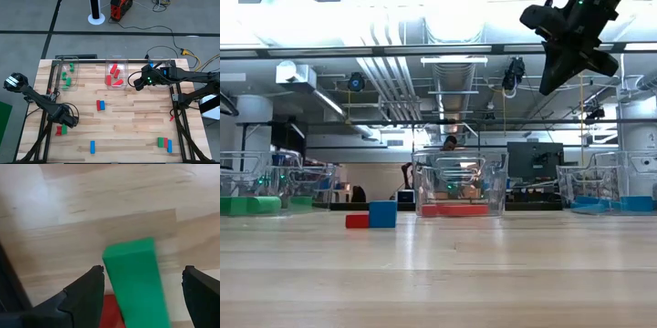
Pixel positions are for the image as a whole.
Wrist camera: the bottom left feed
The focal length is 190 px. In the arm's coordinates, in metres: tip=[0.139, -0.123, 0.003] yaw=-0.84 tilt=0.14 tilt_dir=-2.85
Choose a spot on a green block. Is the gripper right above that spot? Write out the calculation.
Green block: pixel (136, 289)
Going straight down, the gripper lands at: (143, 272)
Gap right in the picture ≈ -0.004 m
Gap up in the picture ≈ -0.012 m
Picture right, in the arm's axes = (cos(yaw), sin(yaw)) = (cos(-0.84), sin(-0.84)) = (0.667, -0.745)
Picture up, in the arm's axes = (-sin(yaw), cos(yaw)) = (0.745, 0.667)
Move = gap right * picture right + gap up * picture up = -0.004 * (0.667, -0.745) + (-0.012) * (0.745, 0.667) = (-0.012, -0.005) m
New position = tip + move = (0.139, -0.123) + (-0.012, -0.005) = (0.127, -0.128) m
Length of the move = sqrt((-0.012)^2 + (-0.005)^2) = 0.013 m
Lined up (within 0.02 m)? 0.013 < 0.02, so yes
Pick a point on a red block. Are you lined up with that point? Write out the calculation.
Red block: pixel (111, 321)
Going straight down, the gripper lands at: (143, 272)
Gap right in the picture ≈ -0.019 m
Gap up in the picture ≈ -0.031 m
Picture right, in the arm's axes = (cos(yaw), sin(yaw)) = (cos(-0.84), sin(-0.84)) = (0.667, -0.745)
Picture up, in the arm's axes = (-sin(yaw), cos(yaw)) = (0.745, 0.667)
Move = gap right * picture right + gap up * picture up = -0.019 * (0.667, -0.745) + (-0.031) * (0.745, 0.667) = (-0.036, -0.007) m
New position = tip + move = (0.139, -0.123) + (-0.036, -0.007) = (0.103, -0.130) m
Length of the move = sqrt((-0.036)^2 + (-0.007)^2) = 0.037 m
Lined up (within 0.02 m)? 0.037 >= 0.02, so no
